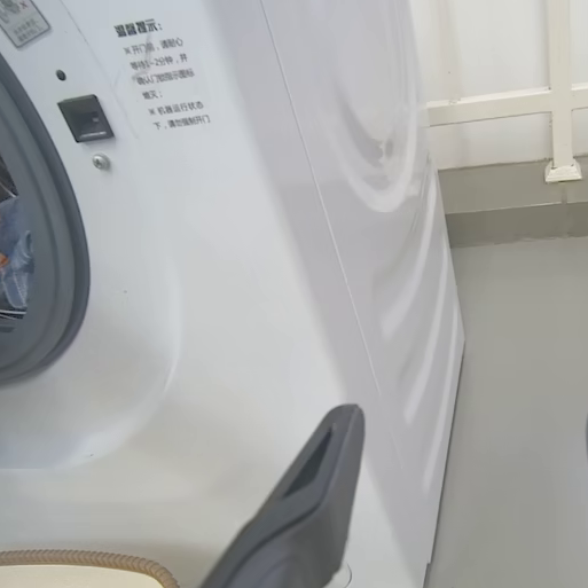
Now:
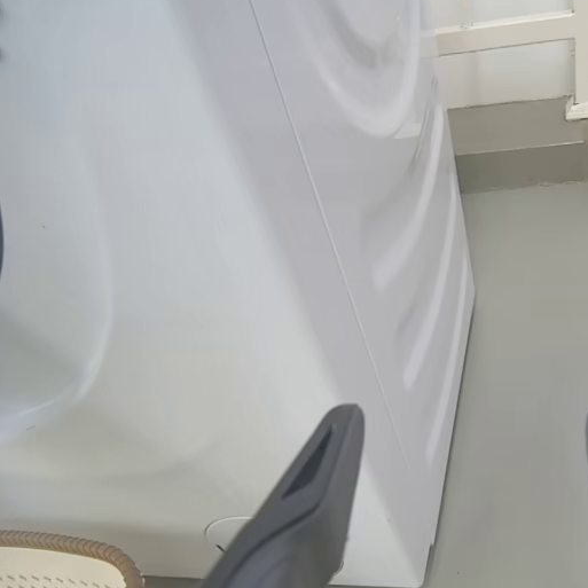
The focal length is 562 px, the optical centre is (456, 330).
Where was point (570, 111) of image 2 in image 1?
[549, 175]
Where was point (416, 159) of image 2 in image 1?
[415, 224]
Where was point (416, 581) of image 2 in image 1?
out of view
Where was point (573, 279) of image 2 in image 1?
[554, 325]
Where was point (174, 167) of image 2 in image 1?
[241, 251]
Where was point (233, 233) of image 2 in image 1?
[281, 298]
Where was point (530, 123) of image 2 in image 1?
[513, 184]
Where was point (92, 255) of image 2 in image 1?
[164, 313]
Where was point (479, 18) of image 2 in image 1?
[468, 93]
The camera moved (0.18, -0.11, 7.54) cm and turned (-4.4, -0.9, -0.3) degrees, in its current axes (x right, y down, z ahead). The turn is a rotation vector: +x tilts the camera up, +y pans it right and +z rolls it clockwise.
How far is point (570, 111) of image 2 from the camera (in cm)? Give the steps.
In image 1: (549, 175)
Lens distortion: small
With the camera's turn undone = (549, 175) rotated by (4.4, 0.9, 0.3) degrees = (561, 127)
Parallax in y = 127 - 111 = 16 px
Pixels from centre = 127 - 330 = -203 px
Depth = (focal length * move down - pixels from centre * move ahead) / parallax = (562 * (-0.11) - (-203) * 7.54) / 16 = (-61.82 - (-1530.62)) / 16 = 1468.8 / 16 = 91.8 cm
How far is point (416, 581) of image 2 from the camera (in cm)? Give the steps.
In image 1: out of view, so can't triangulate
Estimated depth ~ 43.7 cm
